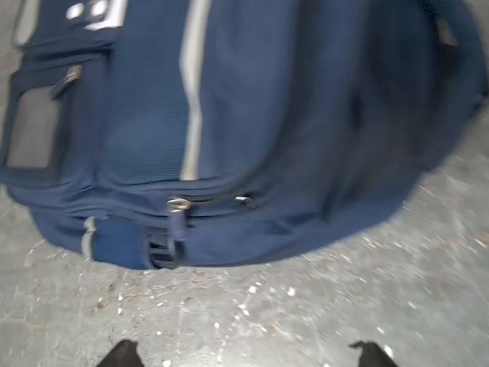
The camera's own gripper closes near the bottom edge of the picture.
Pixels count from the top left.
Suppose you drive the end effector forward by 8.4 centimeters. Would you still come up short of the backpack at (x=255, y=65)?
Yes.
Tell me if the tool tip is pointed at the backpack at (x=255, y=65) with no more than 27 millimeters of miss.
No.
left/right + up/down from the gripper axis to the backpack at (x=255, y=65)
0.1 centimeters left; 6.0 centimeters up.
